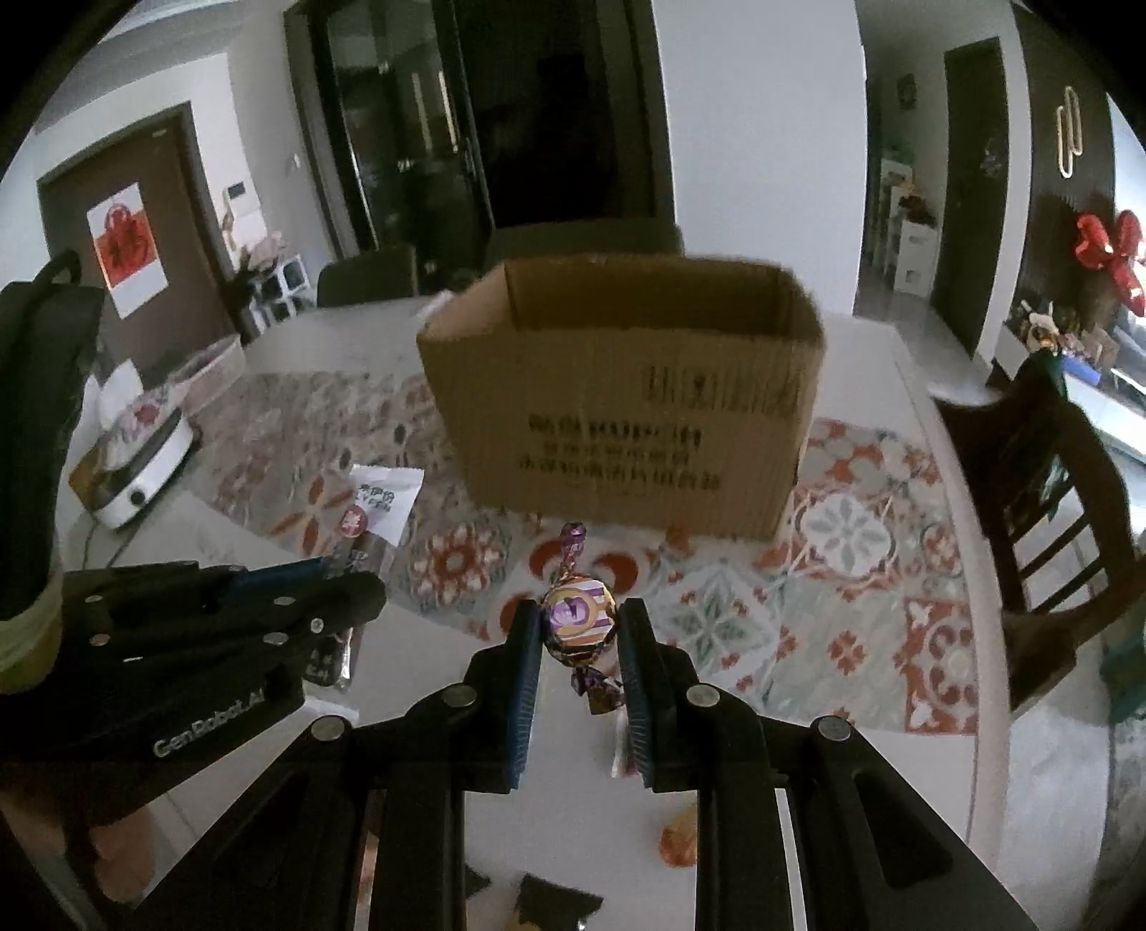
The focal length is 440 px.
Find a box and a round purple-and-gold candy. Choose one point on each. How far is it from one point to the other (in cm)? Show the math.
Box: at (622, 389), depth ~ 22.4 cm
Round purple-and-gold candy: at (579, 606), depth ~ 10.5 cm
Difference in the image plane ~ 8.5 cm
Depth difference = 22.4 - 10.5 = 11.9 cm
Total distance = sqrt(difference in the image plane**2 + depth difference**2) = sqrt(8.5**2 + 11.9**2) = 14.6 cm
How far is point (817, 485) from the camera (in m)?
0.313
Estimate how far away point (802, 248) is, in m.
1.059
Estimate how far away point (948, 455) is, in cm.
31.0
